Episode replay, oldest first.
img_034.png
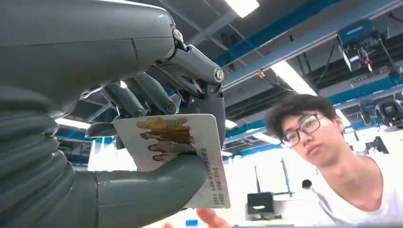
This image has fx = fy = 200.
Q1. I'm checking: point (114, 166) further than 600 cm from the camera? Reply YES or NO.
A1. NO

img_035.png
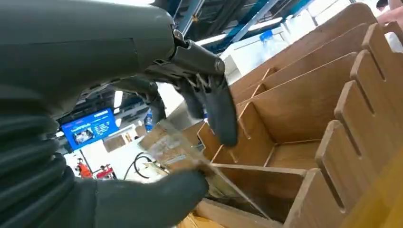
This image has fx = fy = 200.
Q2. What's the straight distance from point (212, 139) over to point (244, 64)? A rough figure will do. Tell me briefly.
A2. Around 29 cm, point to point.

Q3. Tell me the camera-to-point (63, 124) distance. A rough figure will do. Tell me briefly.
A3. 547 cm.

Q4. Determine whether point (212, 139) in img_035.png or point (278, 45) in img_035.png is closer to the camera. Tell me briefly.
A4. Looks like point (212, 139) in img_035.png.

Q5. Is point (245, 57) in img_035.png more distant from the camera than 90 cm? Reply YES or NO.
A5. NO

